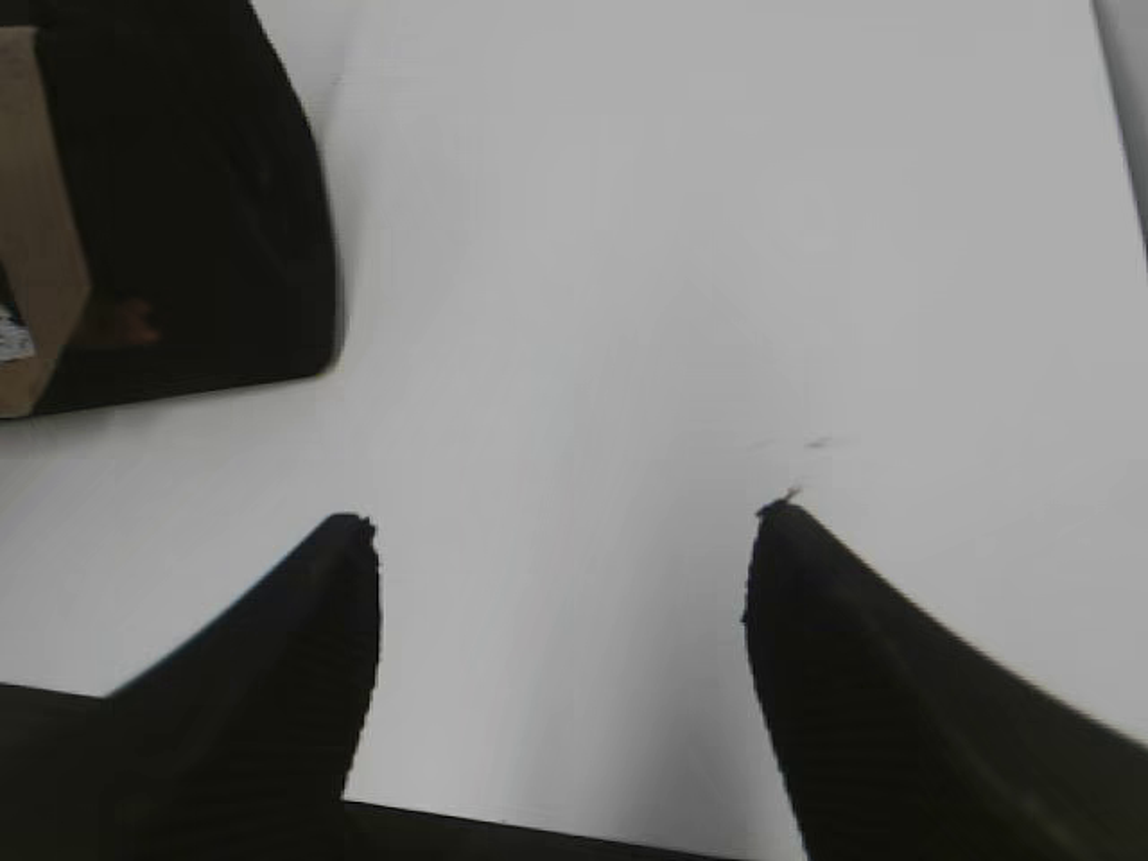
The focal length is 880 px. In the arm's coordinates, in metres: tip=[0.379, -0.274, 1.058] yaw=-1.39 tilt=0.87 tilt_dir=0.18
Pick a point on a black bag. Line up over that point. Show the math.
Black bag: pixel (182, 216)
Going straight down, the gripper lands at: (561, 738)
Gap right in the picture ≈ -0.140 m
Gap up in the picture ≈ 0.175 m
Picture right, in the arm's axes = (cos(yaw), sin(yaw)) = (cos(-1.39), sin(-1.39)) = (0.180, -0.984)
Picture up, in the arm's axes = (-sin(yaw), cos(yaw)) = (0.984, 0.180)
Move = gap right · picture right + gap up · picture up = -0.140 · (0.180, -0.984) + 0.175 · (0.984, 0.180) = (0.147, 0.169) m
Target = tip + move = (0.379, -0.274) + (0.147, 0.169) = (0.526, -0.105) m
Length of the move = √(0.147² + 0.169²) = 0.224 m
Lined up before moving (within 0.02 m)? 0.224 ≥ 0.02, so no
